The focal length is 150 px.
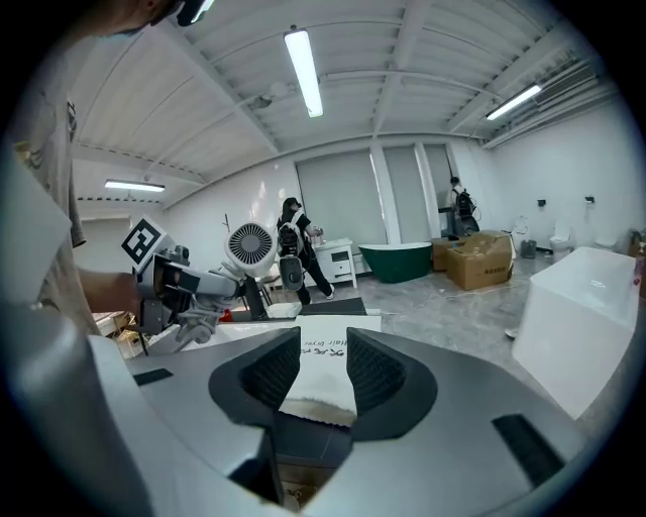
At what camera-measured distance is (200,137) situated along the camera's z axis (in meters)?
1.628

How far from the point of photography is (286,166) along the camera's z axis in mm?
2836

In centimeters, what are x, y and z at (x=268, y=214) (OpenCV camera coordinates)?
(-110.7, -83.7, 301.0)

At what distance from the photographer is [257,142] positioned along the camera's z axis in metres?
2.320

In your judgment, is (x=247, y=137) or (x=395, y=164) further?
(x=395, y=164)

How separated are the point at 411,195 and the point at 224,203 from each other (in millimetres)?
4074

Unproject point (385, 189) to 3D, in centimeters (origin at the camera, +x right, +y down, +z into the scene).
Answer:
(121.2, -126.9, 269.3)

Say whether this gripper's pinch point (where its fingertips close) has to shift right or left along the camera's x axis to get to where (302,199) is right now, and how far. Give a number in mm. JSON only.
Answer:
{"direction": "left", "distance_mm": 399}

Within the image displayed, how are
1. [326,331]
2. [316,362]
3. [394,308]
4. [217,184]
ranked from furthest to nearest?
[217,184] → [394,308] → [326,331] → [316,362]

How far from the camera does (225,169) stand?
9.026 ft

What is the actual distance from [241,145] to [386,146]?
111.49 inches

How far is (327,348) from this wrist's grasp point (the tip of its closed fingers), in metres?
0.257

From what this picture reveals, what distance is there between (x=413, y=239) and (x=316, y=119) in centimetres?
288.6

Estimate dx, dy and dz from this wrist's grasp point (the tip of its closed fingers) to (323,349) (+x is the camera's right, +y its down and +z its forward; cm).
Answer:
(1.0, 16.0, 20.2)

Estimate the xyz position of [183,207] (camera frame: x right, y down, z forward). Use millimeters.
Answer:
(-3746, -1277, 3156)

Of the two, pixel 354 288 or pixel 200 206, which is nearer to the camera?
pixel 354 288

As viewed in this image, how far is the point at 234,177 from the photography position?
9.626ft

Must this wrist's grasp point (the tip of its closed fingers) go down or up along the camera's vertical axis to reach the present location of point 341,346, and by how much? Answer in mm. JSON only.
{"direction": "down", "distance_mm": 149}

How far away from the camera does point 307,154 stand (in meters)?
2.749

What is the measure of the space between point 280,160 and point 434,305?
3619mm

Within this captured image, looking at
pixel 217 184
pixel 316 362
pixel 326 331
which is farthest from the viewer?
pixel 217 184

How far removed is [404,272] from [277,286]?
2.517 meters

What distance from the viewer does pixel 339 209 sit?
116.16 inches

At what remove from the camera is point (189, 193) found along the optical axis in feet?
9.509

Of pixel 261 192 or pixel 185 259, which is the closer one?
pixel 185 259

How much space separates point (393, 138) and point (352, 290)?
3.089m

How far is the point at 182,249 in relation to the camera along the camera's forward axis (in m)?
0.197
